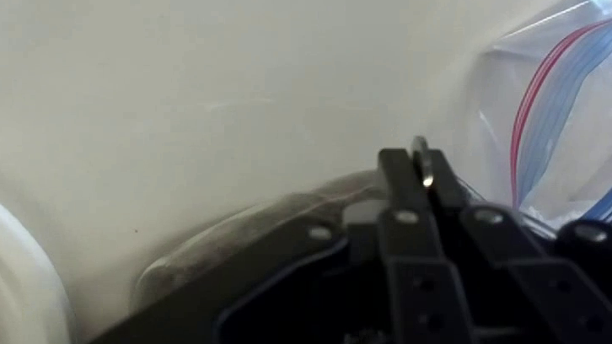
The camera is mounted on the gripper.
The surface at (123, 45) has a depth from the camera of 24.3 cm.
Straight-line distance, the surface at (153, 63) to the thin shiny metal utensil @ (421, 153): 13.4 cm.
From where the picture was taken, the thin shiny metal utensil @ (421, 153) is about 16.7 cm away.
